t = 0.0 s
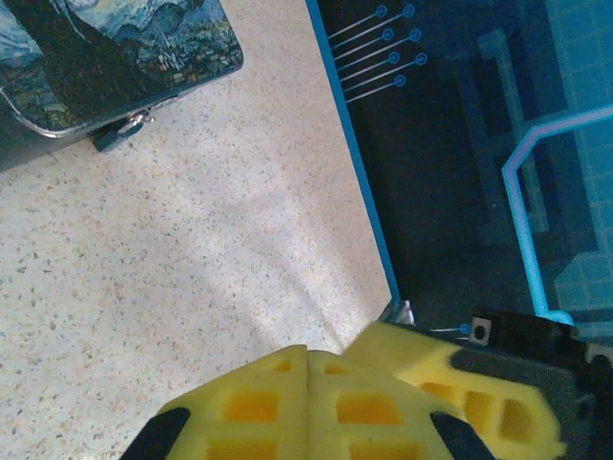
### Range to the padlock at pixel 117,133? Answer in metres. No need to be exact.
roughly 0.23 m

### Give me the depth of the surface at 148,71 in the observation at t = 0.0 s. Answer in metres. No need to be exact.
roughly 0.20 m

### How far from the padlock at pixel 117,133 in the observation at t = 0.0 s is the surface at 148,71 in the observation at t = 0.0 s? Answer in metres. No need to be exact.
roughly 0.05 m

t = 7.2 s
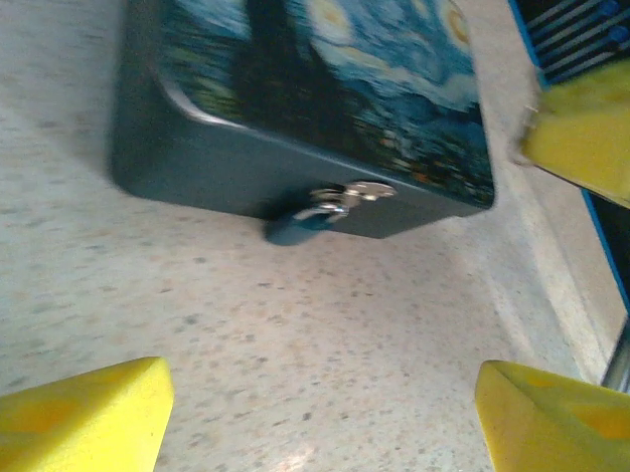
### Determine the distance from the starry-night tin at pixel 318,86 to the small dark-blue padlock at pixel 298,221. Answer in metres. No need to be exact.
roughly 0.06 m

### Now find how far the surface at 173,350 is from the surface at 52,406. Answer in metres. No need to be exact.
roughly 0.09 m

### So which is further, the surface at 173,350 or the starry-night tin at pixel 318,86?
the surface at 173,350

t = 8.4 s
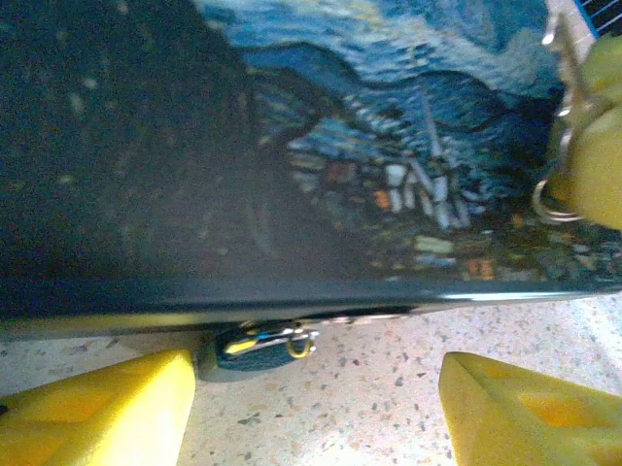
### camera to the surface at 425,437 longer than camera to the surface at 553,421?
yes

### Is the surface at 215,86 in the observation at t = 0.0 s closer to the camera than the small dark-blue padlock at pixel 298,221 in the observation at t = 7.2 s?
no

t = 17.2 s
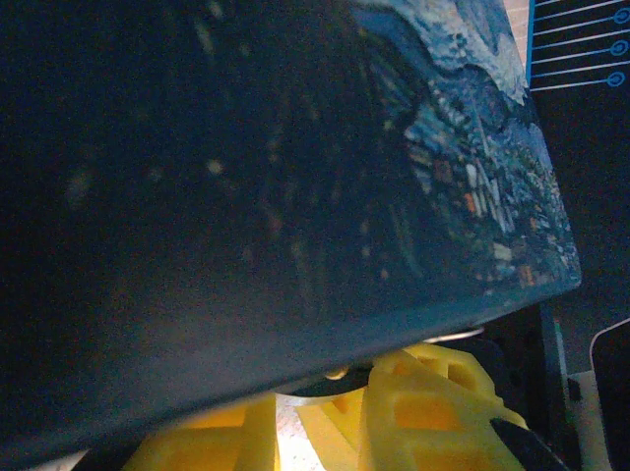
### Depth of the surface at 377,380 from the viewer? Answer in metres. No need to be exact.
roughly 0.07 m

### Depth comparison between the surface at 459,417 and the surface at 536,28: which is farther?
the surface at 536,28

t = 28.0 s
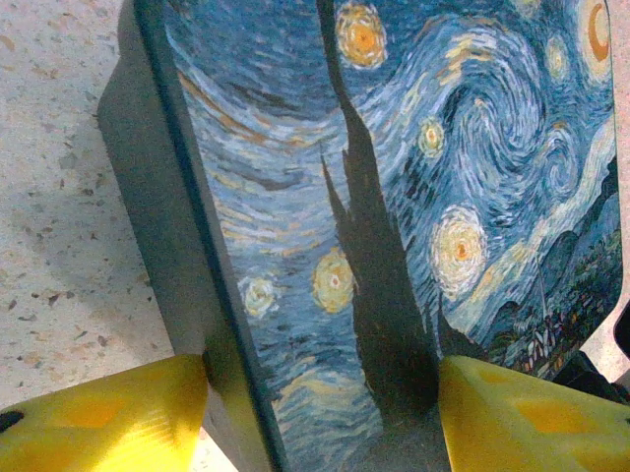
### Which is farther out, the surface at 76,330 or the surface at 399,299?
the surface at 76,330

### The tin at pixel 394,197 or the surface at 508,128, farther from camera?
the surface at 508,128

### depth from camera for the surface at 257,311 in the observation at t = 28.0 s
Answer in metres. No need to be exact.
roughly 0.07 m

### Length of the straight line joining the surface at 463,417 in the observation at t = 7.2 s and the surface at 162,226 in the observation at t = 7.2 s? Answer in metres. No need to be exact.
roughly 0.23 m

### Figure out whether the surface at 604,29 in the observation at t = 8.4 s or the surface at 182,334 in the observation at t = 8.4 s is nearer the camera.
the surface at 182,334 in the observation at t = 8.4 s

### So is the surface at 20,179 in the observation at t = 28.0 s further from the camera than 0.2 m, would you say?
no

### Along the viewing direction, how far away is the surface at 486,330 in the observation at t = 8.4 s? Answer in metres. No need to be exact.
roughly 0.18 m

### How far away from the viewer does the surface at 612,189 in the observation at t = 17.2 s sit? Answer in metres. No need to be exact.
roughly 0.50 m

